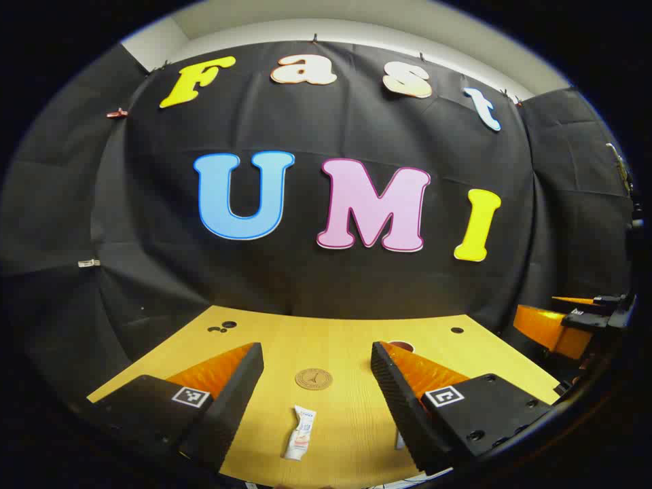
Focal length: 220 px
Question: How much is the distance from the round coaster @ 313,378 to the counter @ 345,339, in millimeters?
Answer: 208 mm

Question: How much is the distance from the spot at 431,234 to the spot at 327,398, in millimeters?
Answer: 634 mm

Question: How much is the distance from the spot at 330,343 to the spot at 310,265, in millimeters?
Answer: 290 mm

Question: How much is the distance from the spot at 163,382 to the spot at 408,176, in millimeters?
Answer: 743 mm

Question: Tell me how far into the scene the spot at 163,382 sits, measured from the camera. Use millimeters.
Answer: 61 mm

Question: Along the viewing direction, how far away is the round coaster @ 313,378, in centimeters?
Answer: 42 cm

